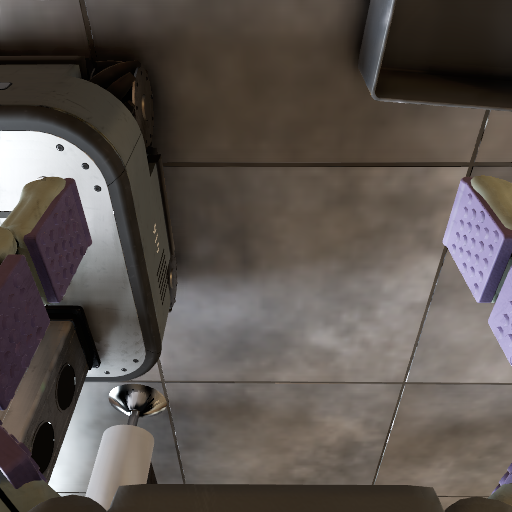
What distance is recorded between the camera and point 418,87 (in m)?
0.649

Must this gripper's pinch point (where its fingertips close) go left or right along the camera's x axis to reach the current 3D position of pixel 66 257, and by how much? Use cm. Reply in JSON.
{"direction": "left", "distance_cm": 5.4}

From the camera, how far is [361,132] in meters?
0.764

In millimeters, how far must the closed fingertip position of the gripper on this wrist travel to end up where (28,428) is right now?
520

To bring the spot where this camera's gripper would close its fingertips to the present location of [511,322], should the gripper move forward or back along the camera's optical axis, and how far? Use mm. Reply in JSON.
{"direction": "back", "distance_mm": 32}

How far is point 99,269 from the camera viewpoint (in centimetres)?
62.6

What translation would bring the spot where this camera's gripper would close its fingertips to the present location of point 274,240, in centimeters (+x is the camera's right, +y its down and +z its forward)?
(3.2, -1.6, 76.4)

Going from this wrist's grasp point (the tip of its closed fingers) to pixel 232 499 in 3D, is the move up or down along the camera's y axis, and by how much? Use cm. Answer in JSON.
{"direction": "down", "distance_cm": 4.2}

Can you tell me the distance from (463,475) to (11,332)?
165.8 cm

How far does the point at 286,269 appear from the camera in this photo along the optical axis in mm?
948

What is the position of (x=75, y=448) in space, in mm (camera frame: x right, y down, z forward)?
(-526, 561, 1391)

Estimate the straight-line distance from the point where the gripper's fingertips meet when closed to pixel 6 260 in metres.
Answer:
0.069

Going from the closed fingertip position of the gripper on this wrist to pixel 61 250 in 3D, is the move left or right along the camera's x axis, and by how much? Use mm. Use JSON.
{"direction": "left", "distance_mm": 54}

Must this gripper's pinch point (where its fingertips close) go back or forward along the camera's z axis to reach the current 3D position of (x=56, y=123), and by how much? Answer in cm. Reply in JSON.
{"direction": "forward", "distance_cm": 36.3}

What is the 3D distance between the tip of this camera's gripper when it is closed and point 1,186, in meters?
0.510

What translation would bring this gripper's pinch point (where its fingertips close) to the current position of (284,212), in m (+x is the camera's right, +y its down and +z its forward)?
(0.048, -0.065, 0.724)

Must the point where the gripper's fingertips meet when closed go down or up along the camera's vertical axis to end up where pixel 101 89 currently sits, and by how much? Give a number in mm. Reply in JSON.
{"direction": "up", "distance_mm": 191}

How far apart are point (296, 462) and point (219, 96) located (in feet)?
3.674

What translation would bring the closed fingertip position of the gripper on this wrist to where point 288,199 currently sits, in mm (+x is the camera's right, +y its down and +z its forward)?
(54, -86, 706)

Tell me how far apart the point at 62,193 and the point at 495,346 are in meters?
1.150
